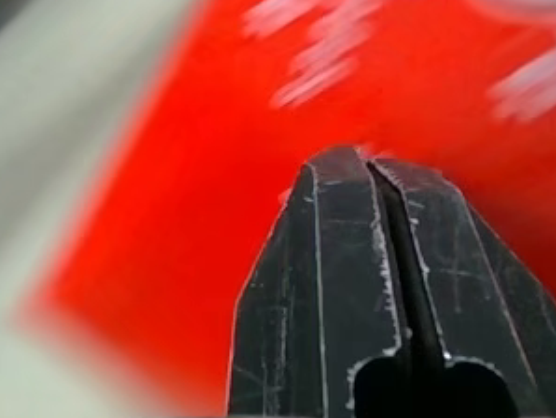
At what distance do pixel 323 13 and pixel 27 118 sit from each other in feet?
0.805

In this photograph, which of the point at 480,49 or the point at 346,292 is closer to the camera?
the point at 346,292

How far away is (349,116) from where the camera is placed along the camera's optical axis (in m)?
0.120

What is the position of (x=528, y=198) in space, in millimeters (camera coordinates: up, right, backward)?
(1, 34, -98)

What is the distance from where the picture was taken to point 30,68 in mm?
372

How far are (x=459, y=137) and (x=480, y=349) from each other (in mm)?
50

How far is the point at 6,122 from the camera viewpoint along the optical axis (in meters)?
0.353

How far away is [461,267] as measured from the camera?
0.071m

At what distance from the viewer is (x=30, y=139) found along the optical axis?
1.088ft

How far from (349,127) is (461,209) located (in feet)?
0.132

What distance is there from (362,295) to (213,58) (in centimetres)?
8.5

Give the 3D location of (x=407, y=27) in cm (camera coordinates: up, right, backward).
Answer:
(3.1, 2.2, -12.1)

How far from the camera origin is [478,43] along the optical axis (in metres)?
0.111

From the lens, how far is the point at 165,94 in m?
0.141

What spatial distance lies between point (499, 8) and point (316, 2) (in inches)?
1.43

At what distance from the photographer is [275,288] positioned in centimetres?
7.1

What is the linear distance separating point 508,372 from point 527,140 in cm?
4.8

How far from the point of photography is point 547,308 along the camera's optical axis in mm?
68

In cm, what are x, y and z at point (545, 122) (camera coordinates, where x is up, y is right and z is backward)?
(1.2, 3.7, -10.0)

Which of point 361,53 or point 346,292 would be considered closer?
point 346,292
